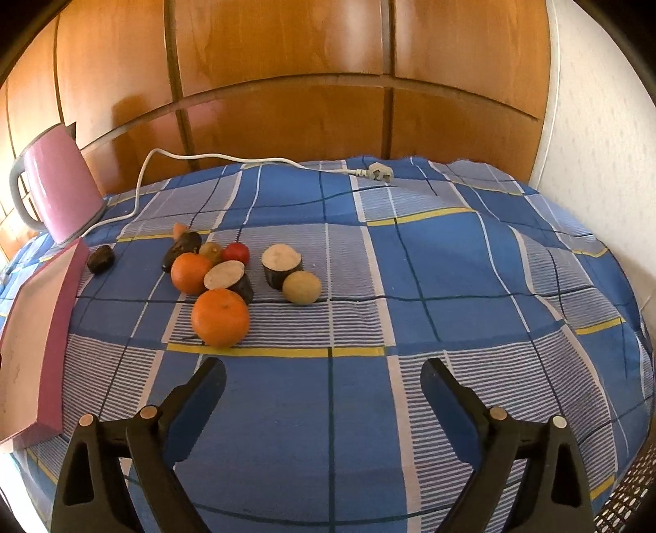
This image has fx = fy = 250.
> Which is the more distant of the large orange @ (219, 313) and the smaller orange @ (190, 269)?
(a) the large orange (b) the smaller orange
(b)
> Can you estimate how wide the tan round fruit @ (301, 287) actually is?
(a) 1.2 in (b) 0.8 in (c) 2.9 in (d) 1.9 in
(a)
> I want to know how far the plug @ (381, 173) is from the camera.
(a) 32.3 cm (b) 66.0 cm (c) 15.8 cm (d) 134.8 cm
(a)
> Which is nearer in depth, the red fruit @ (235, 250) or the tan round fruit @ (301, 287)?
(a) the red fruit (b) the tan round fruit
(b)
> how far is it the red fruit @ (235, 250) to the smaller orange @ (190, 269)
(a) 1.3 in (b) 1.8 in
(b)
